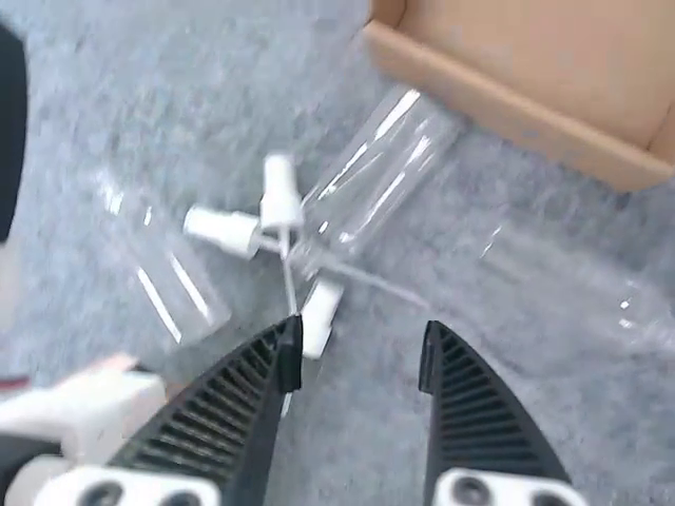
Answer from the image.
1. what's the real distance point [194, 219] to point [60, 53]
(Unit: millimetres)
148mm
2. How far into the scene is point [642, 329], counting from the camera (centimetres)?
25.6cm
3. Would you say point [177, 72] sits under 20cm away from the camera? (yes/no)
no
